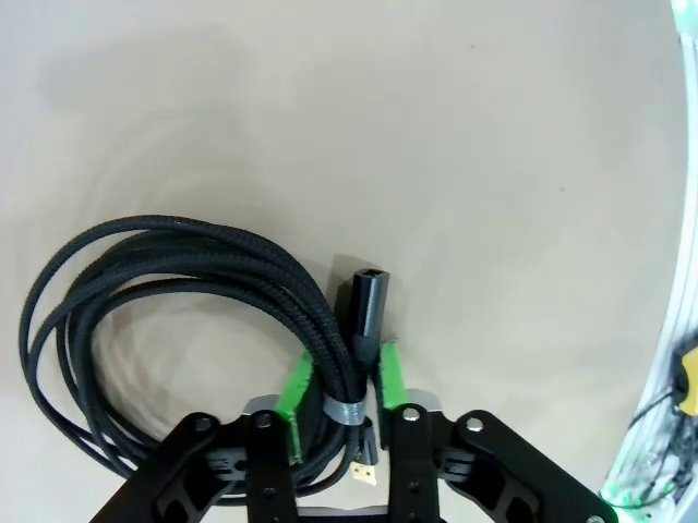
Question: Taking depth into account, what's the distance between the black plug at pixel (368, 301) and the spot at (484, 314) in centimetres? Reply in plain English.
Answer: Around 5.2 cm.

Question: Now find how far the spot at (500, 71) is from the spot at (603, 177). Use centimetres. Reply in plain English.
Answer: They're about 6.4 cm apart.

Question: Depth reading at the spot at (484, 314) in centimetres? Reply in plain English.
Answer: Around 15.3 cm.

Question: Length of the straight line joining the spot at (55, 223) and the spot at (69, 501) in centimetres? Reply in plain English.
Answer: 18.4 cm or so.

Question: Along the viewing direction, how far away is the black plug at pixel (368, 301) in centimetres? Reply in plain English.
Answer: Its depth is about 13.5 cm.

